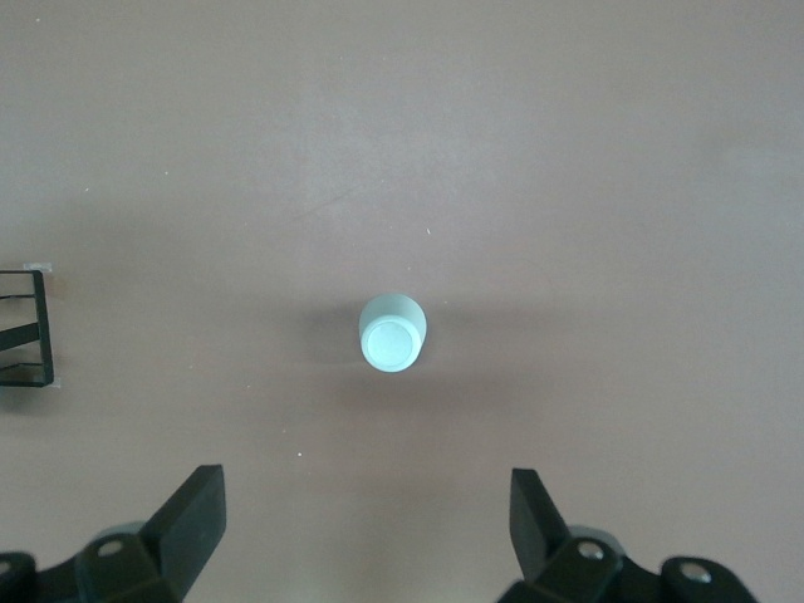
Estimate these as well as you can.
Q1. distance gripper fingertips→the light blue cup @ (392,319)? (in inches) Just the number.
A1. 11.7

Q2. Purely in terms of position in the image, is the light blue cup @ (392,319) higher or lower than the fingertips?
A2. higher

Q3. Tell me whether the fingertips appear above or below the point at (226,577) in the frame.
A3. above

